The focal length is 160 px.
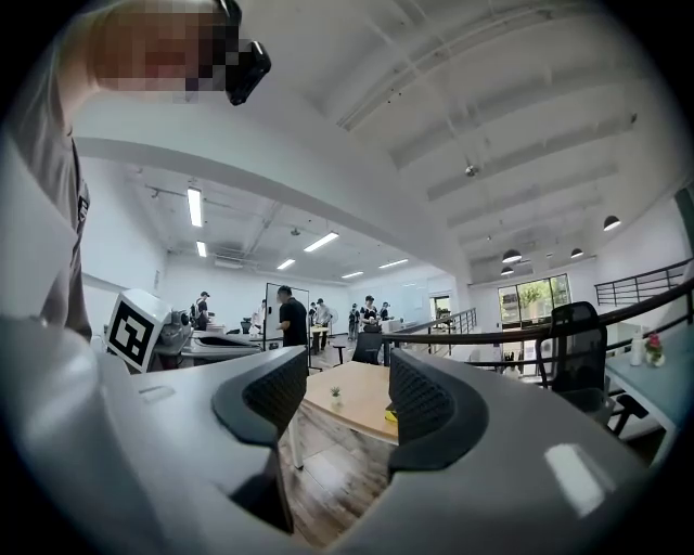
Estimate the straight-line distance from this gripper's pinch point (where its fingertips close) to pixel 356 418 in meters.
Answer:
0.826

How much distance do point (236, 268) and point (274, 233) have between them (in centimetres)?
247.9

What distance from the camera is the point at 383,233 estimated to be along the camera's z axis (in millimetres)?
2002

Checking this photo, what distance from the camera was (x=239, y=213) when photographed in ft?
11.231

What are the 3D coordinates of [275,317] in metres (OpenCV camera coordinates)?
(-1.146, 0.711, 2.513)

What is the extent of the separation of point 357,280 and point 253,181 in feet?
19.605

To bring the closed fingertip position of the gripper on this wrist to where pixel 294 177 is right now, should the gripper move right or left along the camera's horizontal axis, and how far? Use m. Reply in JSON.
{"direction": "left", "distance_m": 0.415}

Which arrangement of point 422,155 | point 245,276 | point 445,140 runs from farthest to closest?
1. point 245,276
2. point 422,155
3. point 445,140

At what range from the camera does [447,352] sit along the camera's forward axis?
3.286 metres

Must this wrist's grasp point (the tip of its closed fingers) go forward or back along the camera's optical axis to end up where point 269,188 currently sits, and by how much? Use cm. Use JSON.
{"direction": "forward", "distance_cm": 103.1}

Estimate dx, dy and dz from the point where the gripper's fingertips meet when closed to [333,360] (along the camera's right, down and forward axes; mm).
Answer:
(-333, 2247, 3932)

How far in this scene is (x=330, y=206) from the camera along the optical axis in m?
1.432

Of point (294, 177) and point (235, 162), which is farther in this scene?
point (294, 177)

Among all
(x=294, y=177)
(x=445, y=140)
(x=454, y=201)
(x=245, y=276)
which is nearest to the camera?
(x=294, y=177)

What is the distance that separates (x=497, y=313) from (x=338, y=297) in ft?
21.663

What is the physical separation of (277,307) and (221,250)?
14.927ft

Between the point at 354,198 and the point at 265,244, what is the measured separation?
15.201ft

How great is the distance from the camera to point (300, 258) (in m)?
6.355

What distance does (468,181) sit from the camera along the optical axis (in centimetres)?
280.4

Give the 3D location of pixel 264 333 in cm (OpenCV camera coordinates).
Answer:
(-128.8, 93.8, 233.6)

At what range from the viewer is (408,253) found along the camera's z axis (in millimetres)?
2718

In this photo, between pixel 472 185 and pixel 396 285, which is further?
pixel 396 285

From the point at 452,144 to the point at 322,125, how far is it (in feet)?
7.553

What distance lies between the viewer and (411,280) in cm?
601.7

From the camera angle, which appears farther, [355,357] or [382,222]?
[355,357]

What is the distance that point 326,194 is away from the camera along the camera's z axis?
140.0cm

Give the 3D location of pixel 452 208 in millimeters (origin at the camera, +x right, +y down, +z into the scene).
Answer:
(2921, -1784, 3884)
